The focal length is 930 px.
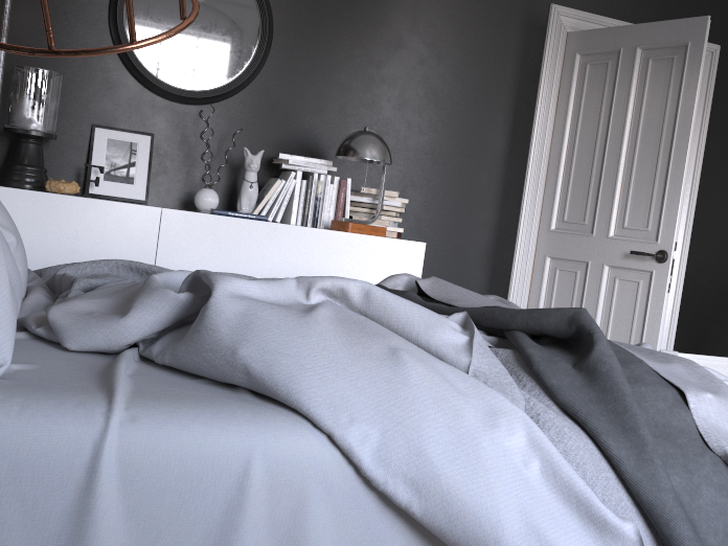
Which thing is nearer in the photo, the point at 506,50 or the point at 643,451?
the point at 643,451

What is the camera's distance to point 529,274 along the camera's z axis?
20.4 feet

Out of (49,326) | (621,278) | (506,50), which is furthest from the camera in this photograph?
(506,50)

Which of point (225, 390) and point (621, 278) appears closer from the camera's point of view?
point (225, 390)

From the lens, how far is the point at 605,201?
575 cm

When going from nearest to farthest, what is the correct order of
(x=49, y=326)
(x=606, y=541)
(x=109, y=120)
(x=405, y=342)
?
(x=606, y=541) → (x=405, y=342) → (x=49, y=326) → (x=109, y=120)

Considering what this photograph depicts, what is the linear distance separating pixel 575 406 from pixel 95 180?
3.69 m

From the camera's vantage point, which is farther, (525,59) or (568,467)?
(525,59)

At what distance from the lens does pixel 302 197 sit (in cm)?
526

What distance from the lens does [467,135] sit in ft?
19.5

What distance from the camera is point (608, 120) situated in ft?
19.1

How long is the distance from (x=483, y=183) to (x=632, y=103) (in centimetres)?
104

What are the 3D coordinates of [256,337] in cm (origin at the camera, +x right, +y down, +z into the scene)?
(-21, 13, 180)

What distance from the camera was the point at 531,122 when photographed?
6.10 meters

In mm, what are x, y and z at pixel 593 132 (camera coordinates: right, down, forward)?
(1463, -897, 5900)

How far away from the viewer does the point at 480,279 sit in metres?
6.08

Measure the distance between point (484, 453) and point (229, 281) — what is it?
630 mm

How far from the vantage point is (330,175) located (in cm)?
566

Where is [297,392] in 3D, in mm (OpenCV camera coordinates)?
(-123, 222, 1716)

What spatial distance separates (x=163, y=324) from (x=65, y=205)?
277cm

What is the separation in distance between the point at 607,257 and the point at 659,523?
4.12m

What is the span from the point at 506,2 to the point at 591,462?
4.67m

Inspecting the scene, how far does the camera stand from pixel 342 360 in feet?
5.92
